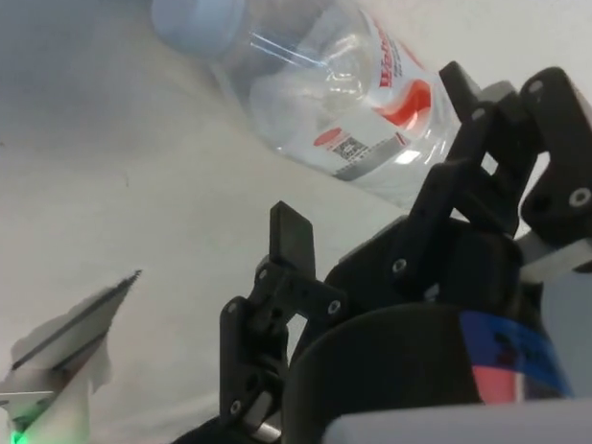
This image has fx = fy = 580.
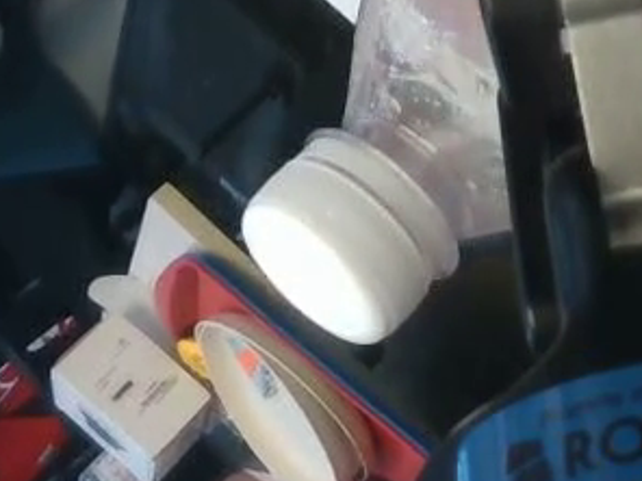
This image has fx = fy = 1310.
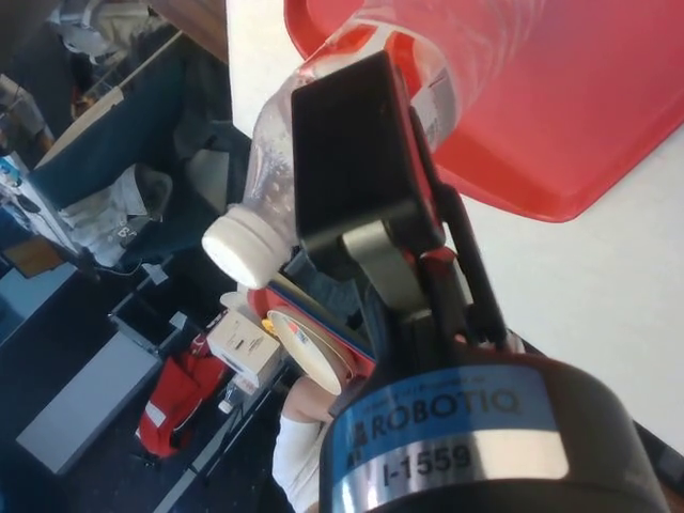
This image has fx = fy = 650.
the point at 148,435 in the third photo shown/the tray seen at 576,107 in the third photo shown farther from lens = The point at 148,435 in the third photo shown
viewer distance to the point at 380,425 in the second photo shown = 122cm
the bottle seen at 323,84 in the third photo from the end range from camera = 23cm
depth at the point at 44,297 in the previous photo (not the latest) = 304cm
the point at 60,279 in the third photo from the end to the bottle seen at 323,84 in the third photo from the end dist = 23cm
